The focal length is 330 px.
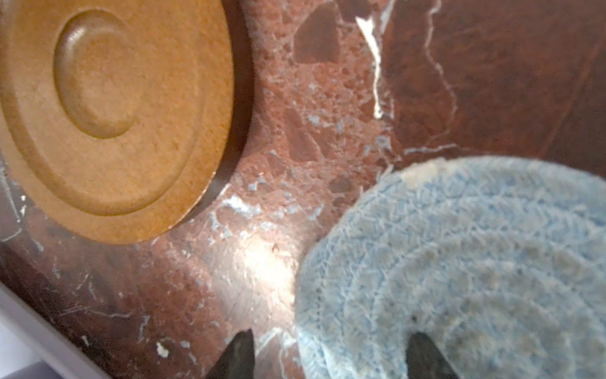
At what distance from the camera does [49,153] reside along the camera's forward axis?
13.0 centimetres

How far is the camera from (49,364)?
146 mm

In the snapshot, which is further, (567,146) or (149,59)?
(149,59)

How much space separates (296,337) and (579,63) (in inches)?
4.44

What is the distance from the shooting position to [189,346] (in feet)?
0.456

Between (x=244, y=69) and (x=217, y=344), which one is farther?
(x=217, y=344)

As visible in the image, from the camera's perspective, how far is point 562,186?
77 mm

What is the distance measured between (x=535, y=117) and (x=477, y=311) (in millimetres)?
51

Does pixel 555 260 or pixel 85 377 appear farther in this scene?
pixel 85 377

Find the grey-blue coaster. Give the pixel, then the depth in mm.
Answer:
(529, 299), 85 mm

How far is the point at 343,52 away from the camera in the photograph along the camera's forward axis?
93mm

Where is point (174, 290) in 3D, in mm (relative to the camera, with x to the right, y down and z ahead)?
(-49, 36, 135)

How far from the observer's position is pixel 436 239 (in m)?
0.091

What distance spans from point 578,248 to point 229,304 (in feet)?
0.357

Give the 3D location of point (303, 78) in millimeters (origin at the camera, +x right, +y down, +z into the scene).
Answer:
(0, -32, 99)

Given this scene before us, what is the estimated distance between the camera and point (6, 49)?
0.412 feet

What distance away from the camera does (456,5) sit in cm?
8.0

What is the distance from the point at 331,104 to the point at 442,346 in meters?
0.073
